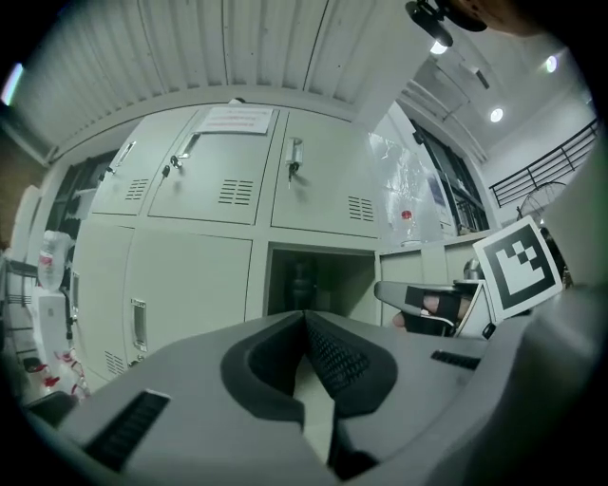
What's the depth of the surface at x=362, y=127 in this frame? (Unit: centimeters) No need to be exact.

46

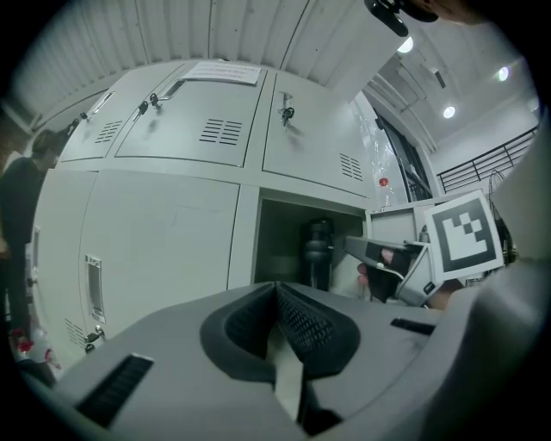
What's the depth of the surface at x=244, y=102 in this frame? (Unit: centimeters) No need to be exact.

23

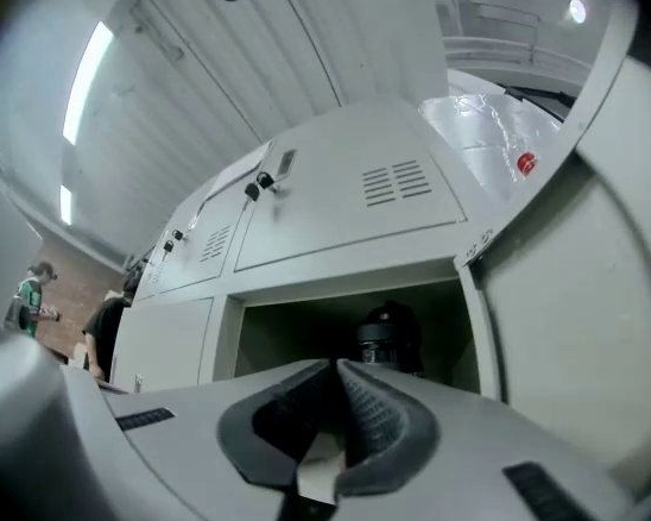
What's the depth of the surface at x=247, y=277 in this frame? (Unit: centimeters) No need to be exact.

21

